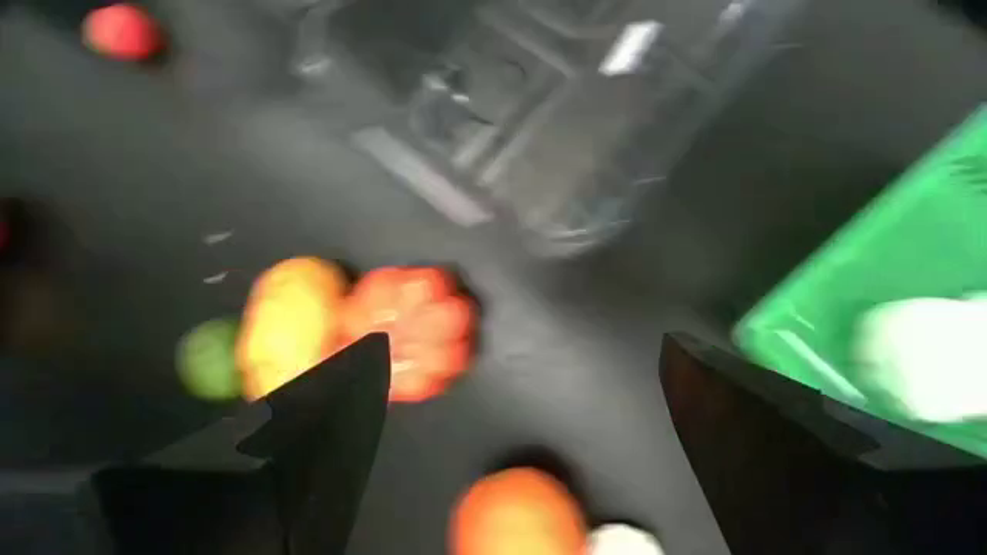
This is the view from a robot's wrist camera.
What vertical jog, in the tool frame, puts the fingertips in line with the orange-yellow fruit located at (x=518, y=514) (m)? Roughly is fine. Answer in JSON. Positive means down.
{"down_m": 0.15}
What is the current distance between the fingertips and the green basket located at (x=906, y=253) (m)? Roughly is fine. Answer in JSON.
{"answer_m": 0.26}
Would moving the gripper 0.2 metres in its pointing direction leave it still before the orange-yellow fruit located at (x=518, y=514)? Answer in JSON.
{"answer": false}
